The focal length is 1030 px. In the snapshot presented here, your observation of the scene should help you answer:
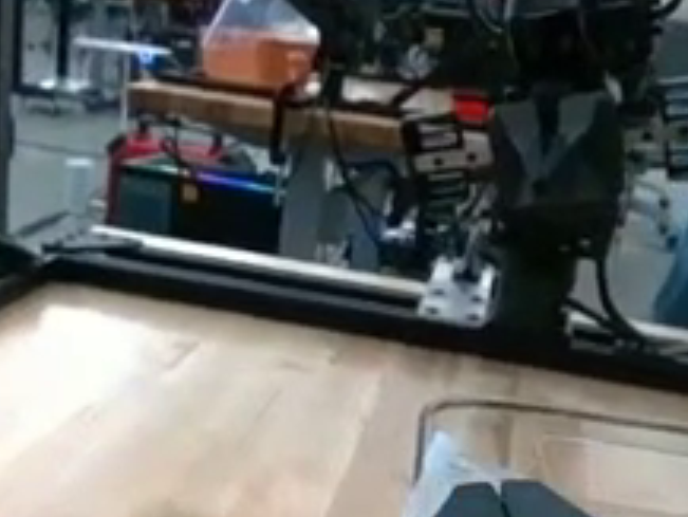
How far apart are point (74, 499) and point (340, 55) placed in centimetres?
207.3

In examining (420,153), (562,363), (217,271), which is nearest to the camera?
(420,153)

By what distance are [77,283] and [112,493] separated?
1.120 ft

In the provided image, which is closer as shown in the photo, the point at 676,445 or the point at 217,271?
the point at 676,445

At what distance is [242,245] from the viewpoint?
2.528 meters

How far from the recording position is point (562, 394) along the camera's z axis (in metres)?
0.699

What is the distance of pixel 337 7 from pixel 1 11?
32.22 inches

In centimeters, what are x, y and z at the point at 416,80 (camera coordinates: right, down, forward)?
(19.1, -45.1, 268.5)

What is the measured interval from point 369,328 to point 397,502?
0.263 meters

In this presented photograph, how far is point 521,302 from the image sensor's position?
2.472 feet

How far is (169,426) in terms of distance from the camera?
0.573 metres

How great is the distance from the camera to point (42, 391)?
0.602 m

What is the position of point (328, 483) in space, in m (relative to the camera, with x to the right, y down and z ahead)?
(-0.008, 0.117, 0.528)

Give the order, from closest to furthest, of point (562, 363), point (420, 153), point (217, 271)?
1. point (420, 153)
2. point (562, 363)
3. point (217, 271)

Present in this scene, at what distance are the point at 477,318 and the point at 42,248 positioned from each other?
1.114 ft

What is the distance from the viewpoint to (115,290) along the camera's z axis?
0.802 metres

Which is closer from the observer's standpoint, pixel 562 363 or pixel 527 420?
pixel 527 420

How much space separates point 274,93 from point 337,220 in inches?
13.57

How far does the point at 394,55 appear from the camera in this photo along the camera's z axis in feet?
8.891

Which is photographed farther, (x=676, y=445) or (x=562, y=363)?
(x=562, y=363)

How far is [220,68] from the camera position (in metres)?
2.552

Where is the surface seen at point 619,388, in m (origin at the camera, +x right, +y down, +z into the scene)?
(0.200, 0.094, 0.728)

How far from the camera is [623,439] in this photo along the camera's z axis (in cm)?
63.4
